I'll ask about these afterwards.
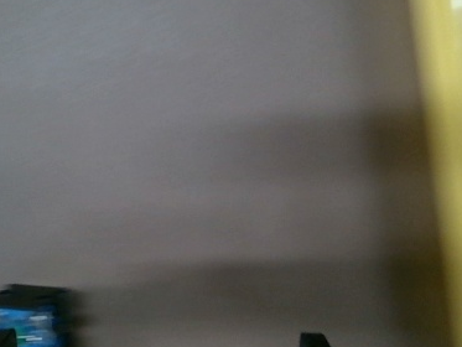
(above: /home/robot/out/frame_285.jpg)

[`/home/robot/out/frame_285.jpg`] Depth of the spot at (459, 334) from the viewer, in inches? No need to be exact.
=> Around 9 in.
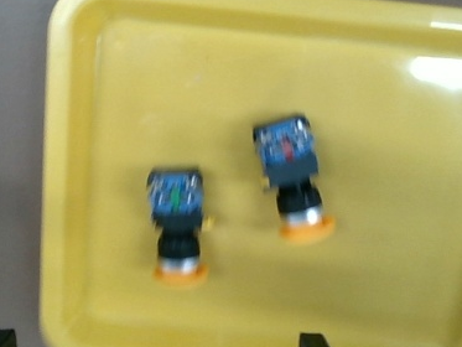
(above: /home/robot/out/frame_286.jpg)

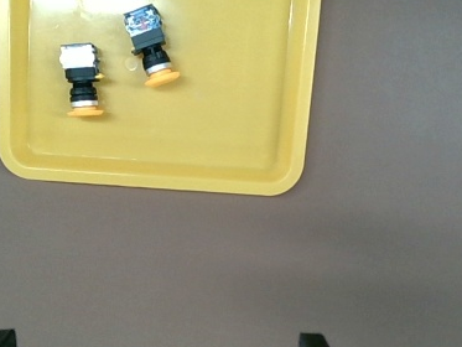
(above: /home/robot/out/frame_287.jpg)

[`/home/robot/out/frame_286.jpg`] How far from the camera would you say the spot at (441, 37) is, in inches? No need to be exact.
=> Around 12 in.
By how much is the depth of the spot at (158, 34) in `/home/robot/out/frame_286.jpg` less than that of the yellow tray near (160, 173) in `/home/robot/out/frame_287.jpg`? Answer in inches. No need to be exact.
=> 9 in.
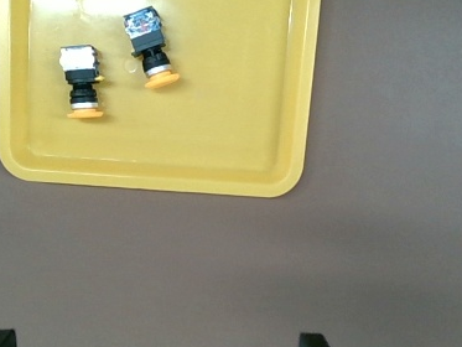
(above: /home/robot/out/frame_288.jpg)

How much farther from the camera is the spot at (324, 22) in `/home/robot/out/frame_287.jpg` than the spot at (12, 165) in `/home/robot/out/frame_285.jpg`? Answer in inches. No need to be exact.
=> 12 in.
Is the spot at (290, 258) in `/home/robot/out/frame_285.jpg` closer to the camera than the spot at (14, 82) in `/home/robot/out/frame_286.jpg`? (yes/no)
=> Yes.
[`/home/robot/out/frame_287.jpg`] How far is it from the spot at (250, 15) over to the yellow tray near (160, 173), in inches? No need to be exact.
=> Around 8 in.
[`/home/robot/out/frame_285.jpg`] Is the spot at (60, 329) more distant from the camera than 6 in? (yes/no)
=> Yes.
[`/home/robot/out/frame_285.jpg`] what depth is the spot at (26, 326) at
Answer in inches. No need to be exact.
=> Around 9 in.
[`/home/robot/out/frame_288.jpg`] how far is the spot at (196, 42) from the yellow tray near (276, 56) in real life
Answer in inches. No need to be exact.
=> Around 4 in.
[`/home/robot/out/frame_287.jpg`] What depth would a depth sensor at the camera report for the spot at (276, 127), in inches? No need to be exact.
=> Around 21 in.
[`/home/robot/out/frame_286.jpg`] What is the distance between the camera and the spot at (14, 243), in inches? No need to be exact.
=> Around 13 in.
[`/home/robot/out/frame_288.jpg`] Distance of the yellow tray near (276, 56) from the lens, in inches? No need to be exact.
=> Around 21 in.
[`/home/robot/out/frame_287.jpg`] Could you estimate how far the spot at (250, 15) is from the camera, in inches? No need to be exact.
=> Around 21 in.
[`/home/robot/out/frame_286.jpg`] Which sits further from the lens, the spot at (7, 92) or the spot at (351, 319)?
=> The spot at (351, 319).
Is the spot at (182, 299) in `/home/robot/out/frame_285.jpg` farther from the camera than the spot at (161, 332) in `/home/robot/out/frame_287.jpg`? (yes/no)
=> No.
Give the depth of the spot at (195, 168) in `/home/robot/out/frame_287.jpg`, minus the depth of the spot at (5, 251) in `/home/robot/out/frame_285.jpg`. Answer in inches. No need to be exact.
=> 12 in.
